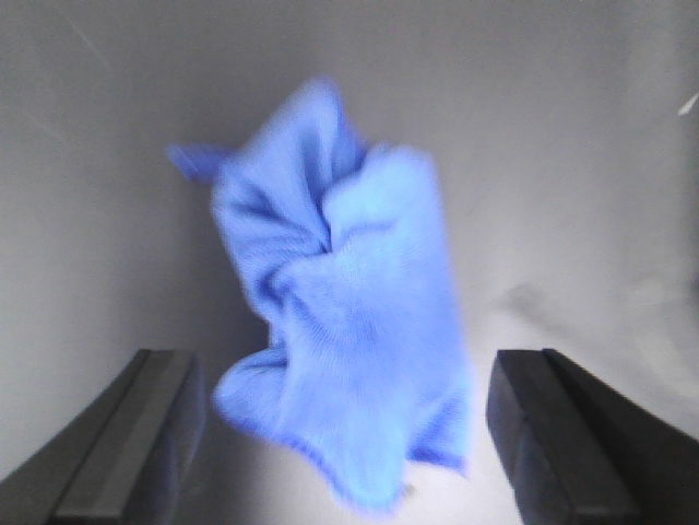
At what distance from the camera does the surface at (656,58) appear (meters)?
0.207 meters
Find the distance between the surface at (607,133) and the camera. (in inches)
8.2 inches
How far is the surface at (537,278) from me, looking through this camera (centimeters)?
21.0 centimeters
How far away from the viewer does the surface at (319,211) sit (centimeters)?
21.9 centimeters
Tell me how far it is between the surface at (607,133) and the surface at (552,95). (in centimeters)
2.6 centimeters
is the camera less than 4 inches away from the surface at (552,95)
no
